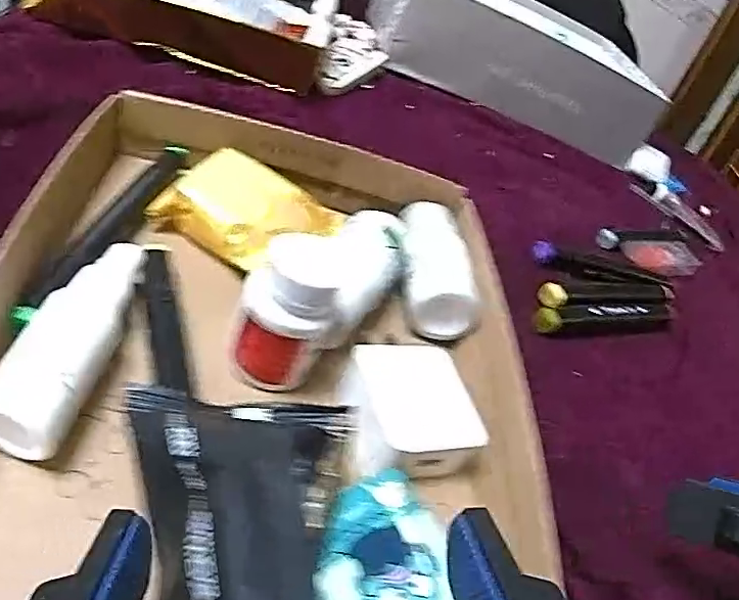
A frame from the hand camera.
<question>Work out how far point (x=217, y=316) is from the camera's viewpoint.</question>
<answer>26.0 cm</answer>
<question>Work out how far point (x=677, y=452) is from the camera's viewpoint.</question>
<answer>33.5 cm</answer>
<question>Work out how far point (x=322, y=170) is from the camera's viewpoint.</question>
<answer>34.0 cm</answer>
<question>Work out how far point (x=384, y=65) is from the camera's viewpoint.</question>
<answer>55.6 cm</answer>
